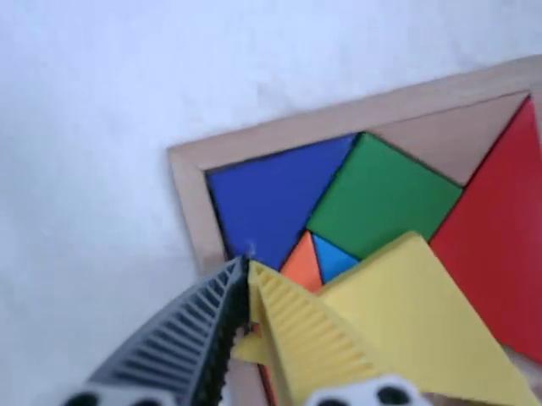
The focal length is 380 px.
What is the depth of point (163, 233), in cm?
13.4
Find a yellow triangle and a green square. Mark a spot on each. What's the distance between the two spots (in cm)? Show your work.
Yellow triangle: pixel (432, 313), depth ≈ 11.2 cm
Green square: pixel (384, 194), depth ≈ 11.7 cm
Gap in the image plane ≈ 3.7 cm
Depth gap = 11.7 - 11.2 = 0.5 cm
Distance = sqrt(gap in the image plane^2 + depth gap^2) = sqrt(3.7^2 + 0.5^2) = 3.7 cm
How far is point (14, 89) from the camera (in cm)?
13.2
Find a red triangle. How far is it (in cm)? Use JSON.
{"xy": [499, 220], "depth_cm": 11.7}
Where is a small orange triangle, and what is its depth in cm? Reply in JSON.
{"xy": [296, 263], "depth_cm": 12.2}
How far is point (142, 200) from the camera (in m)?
0.13
